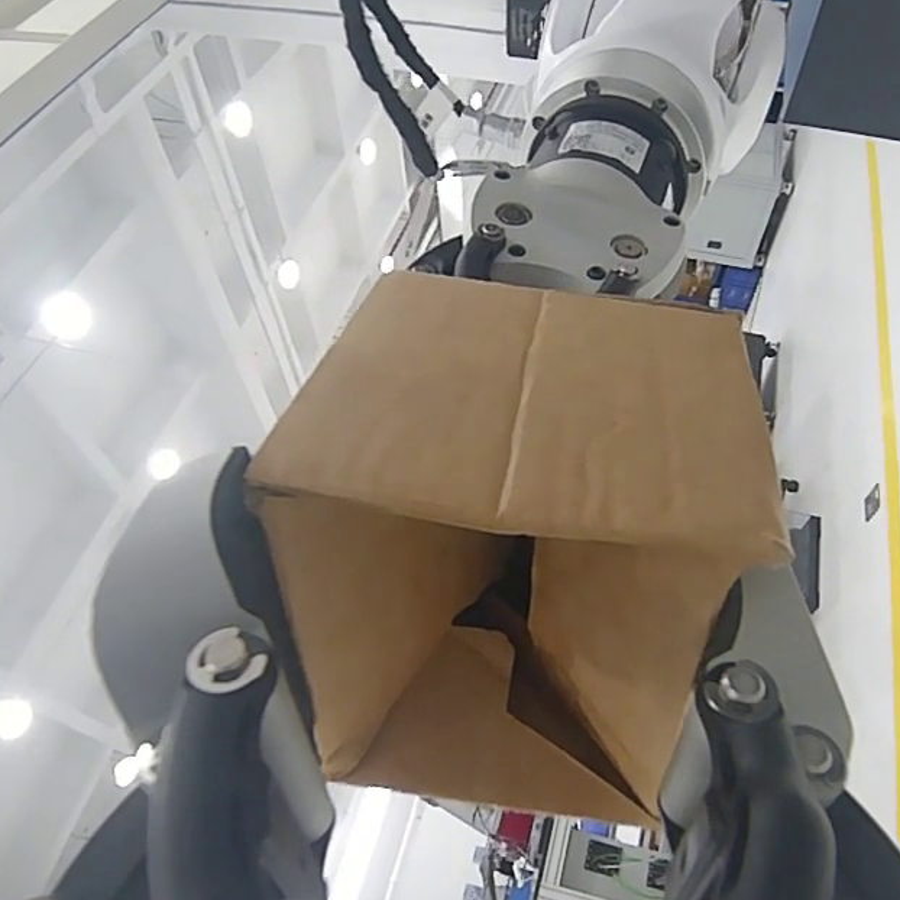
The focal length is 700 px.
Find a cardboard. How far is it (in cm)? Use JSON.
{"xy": [511, 498], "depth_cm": 10.5}
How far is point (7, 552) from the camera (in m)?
4.410
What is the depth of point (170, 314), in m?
5.397
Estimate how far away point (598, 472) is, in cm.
11.0
